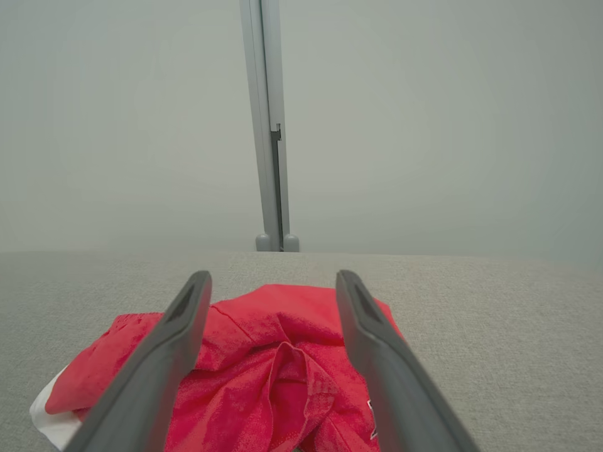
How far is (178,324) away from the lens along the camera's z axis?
76 mm

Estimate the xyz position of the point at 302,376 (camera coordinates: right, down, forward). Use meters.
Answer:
(0.000, 0.096, 0.193)

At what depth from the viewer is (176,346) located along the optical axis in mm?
71

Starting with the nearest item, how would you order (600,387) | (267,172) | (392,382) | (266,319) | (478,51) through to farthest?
(392,382)
(266,319)
(600,387)
(478,51)
(267,172)

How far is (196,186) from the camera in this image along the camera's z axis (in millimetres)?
756

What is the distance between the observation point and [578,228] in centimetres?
71.6

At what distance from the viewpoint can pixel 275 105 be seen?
668mm

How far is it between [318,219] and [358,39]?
0.371 metres

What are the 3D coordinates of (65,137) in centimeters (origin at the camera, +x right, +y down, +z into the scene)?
(-58.8, -22.3, 72.7)

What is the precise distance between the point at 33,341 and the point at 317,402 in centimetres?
30.5

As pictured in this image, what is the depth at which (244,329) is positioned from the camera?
0.200m

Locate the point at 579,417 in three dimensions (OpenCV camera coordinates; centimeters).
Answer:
(19.9, 13.7, 22.3)

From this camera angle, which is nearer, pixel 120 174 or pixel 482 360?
pixel 482 360

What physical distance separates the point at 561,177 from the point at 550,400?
596 millimetres

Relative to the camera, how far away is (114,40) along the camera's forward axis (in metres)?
0.629

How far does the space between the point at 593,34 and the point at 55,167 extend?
116.8 centimetres

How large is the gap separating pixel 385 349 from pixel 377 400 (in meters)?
0.012

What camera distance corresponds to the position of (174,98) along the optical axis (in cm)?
67.3

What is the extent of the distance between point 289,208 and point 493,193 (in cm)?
43.8

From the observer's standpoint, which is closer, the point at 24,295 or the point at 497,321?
the point at 497,321

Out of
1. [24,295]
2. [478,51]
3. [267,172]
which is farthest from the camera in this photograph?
[267,172]

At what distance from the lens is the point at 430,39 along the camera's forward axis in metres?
0.597
